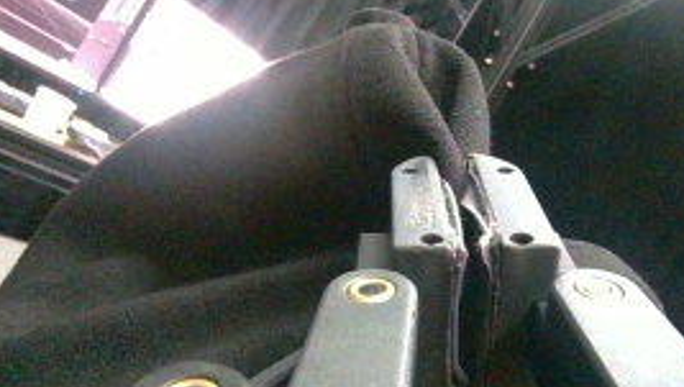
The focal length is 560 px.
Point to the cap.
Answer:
(244, 224)

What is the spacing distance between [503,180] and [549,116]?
1570mm

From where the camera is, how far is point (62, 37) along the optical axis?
1497 mm

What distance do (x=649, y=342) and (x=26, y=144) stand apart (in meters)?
1.167

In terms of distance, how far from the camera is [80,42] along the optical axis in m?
1.525

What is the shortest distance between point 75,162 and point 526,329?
3.764 ft

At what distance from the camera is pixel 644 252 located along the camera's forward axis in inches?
49.91

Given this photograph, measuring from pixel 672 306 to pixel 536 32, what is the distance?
85.6 cm

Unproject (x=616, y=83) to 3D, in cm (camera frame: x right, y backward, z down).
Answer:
(74.3, -143.0, -29.8)

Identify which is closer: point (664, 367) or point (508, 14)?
point (664, 367)

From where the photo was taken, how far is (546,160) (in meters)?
1.514

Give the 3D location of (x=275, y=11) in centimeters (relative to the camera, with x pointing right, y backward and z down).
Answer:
(-24.9, -215.9, -69.8)

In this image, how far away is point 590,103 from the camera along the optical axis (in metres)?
1.468

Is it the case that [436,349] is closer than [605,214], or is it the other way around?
[436,349]

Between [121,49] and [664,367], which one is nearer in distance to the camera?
[664,367]

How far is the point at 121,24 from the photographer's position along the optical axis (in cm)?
156.4

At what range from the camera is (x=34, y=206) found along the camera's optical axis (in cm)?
191.8

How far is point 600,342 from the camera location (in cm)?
6.1
